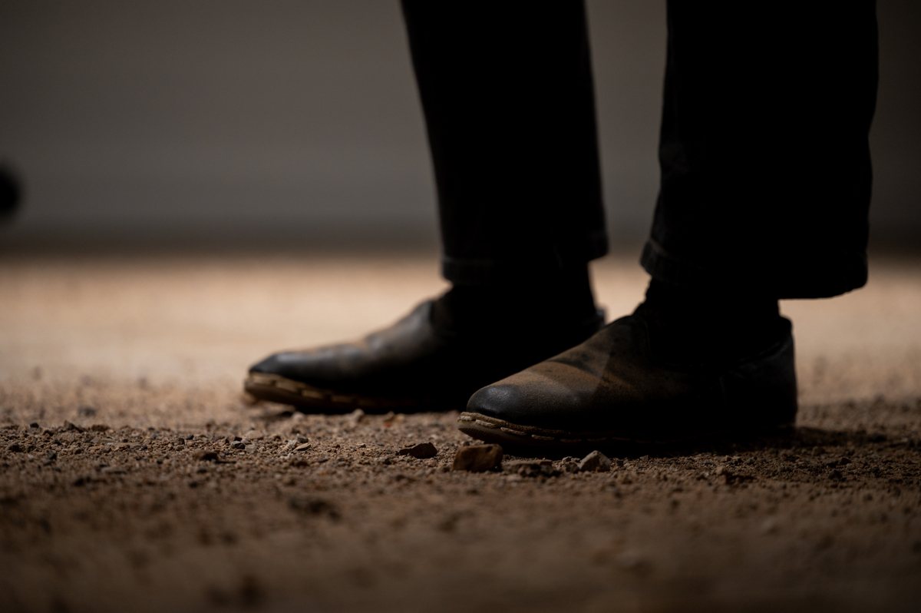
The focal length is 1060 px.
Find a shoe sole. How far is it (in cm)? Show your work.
Location: (571, 439)
Edge pixels: (457, 428), (789, 425)
Size in the image = √((789 − 457)² + (428 − 425)²) = 332 px
Actual size ≈ 24.9 cm
Depth = focal length × actual size / size in the image = 1060 × 24.9 / 332 = 79.5 cm
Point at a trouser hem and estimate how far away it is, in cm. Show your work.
Location: (761, 273)
Edge pixels: (644, 269), (865, 278)
Size in the image = √((865 − 644)² + (278 − 269)²) = 221 px
Actual size ≈ 17.0 cm
Depth = focal length × actual size / size in the image = 1060 × 17.0 / 221 = 81.5 cm
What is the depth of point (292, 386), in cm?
98.5
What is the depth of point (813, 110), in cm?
78.2
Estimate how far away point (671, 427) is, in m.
0.823
